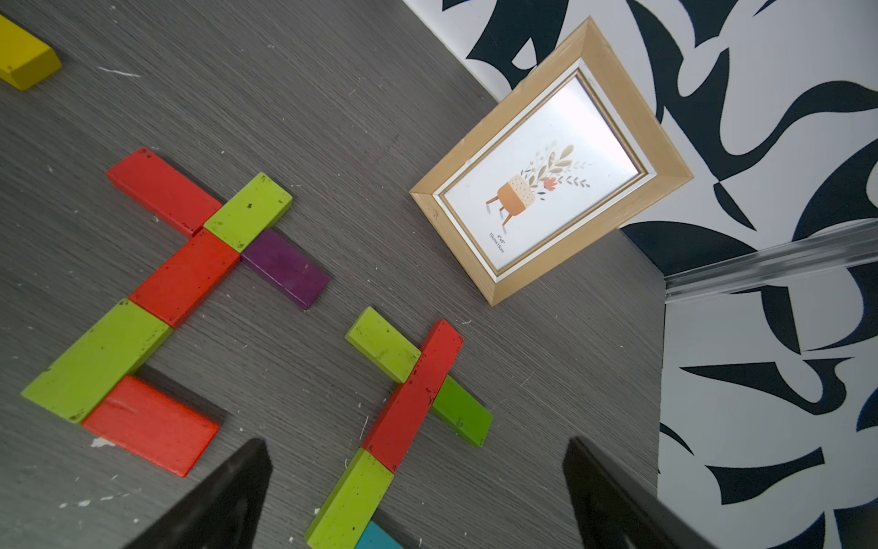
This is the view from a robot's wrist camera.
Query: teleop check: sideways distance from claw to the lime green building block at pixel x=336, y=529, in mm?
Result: Estimate: 57 mm to the left.
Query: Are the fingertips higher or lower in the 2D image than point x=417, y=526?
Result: The fingertips are higher in the 2D image.
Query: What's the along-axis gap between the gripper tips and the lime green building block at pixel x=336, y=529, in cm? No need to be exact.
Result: 5 cm more.
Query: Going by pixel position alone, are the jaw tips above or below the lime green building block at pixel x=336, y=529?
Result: In the camera image, the jaw tips are above the lime green building block at pixel x=336, y=529.
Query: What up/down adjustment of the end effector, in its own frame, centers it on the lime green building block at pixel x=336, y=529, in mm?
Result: Go 140 mm down.
